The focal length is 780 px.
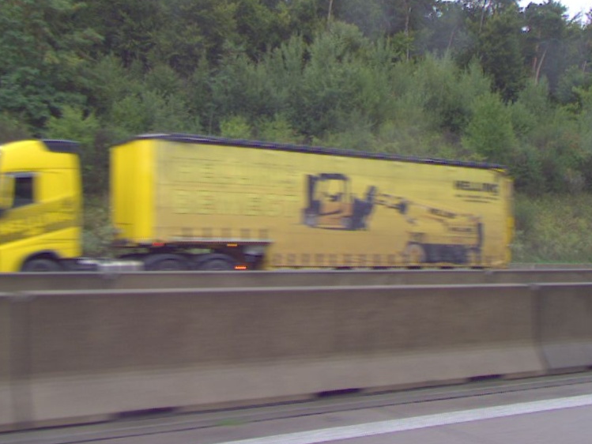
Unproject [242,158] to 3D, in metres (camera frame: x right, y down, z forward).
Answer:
(-1.43, -1.59, 20.30)

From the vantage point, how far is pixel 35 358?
236 inches

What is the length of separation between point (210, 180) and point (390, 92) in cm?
4333

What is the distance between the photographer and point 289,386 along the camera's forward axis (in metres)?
7.19

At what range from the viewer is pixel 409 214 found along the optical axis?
78.3 ft

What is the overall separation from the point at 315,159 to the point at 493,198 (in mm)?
7339

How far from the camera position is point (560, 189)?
56.0 m

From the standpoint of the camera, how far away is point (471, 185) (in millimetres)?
25371

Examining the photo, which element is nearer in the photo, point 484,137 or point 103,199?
point 103,199

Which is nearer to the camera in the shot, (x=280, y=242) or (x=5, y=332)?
(x=5, y=332)

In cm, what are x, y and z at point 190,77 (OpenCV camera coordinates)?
(-904, -1178, 6579)

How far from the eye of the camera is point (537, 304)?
9.41m

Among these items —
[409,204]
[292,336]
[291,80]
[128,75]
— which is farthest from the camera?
[291,80]

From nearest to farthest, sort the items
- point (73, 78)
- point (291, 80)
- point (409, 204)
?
point (409, 204) → point (73, 78) → point (291, 80)

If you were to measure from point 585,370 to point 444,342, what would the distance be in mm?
2012

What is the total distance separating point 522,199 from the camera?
87.7 ft

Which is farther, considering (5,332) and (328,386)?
(328,386)

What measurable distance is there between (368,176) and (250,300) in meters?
16.2

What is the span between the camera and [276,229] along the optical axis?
20948 mm

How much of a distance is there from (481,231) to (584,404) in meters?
18.6

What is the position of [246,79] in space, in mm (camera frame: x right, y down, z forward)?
(-3623, -9822, 55677)

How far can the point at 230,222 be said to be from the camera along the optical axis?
20.1 metres

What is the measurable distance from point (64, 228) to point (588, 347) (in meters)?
12.1
